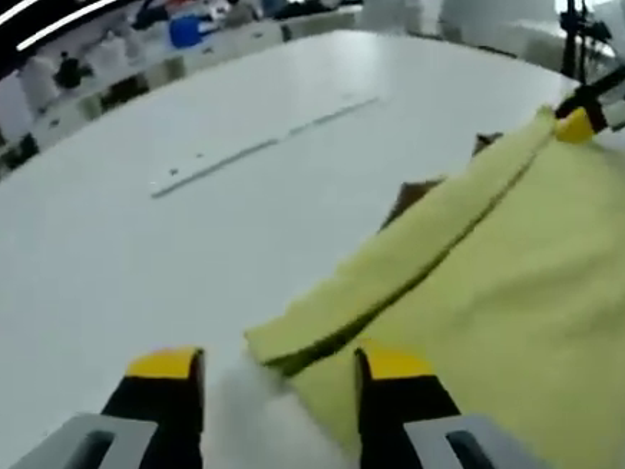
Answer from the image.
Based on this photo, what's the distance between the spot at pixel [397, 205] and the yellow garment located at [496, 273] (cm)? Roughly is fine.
8 centimeters
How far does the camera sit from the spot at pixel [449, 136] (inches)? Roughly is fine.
10 inches
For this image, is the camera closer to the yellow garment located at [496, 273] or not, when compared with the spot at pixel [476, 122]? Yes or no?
Yes
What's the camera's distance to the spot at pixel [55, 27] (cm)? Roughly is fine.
310 centimeters
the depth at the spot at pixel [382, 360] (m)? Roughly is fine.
0.10 meters
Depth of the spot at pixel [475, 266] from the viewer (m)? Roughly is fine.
0.14 meters
